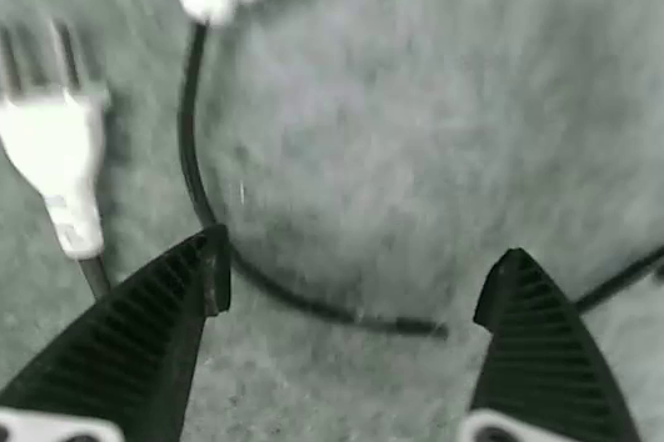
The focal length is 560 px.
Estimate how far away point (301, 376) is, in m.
0.17
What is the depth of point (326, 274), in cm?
15.0
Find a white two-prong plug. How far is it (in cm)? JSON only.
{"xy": [51, 132], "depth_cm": 12.0}
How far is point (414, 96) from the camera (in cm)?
12.9
